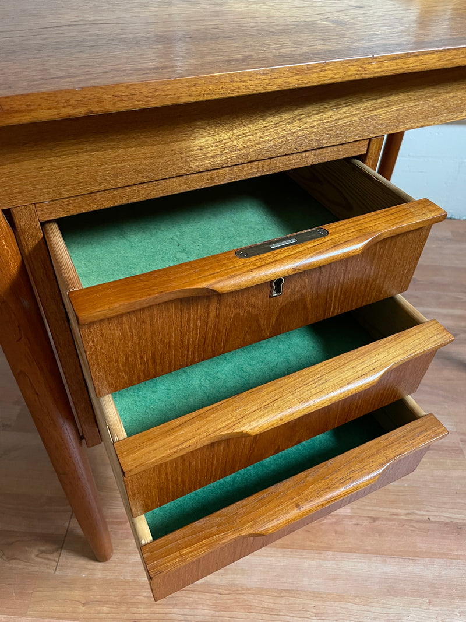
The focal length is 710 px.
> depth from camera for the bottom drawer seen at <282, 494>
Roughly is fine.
0.75 m
